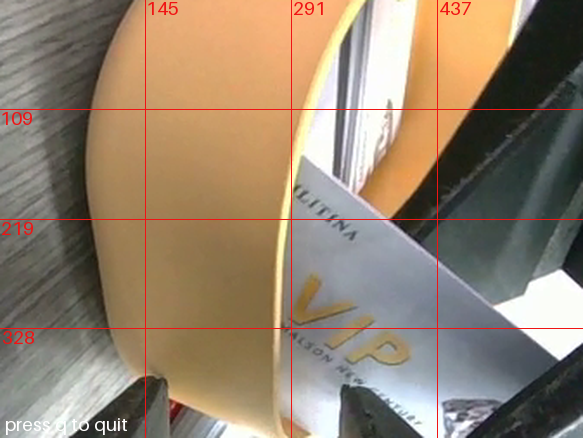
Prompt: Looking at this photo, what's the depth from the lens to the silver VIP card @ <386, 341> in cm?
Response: About 13.5 centimeters.

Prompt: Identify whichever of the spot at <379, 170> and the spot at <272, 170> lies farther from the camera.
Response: The more distant is the spot at <379, 170>.

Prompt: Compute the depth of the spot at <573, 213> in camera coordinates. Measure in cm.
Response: Depth: 16.9 centimeters.

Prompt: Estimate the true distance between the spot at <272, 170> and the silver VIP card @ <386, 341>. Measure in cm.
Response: The distance is about 4.2 centimeters.

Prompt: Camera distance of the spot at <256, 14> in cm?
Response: Maybe 11.9 centimeters.

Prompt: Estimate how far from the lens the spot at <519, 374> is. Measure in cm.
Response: Roughly 13.4 centimeters from the viewpoint.

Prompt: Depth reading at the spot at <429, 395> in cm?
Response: Around 13.8 centimeters.

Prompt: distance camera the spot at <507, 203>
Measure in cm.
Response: About 14.9 centimeters.

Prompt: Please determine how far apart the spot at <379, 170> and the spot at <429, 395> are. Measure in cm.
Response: Roughly 13.8 centimeters in a straight line.

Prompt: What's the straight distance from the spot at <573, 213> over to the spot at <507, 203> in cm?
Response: ~2.8 centimeters

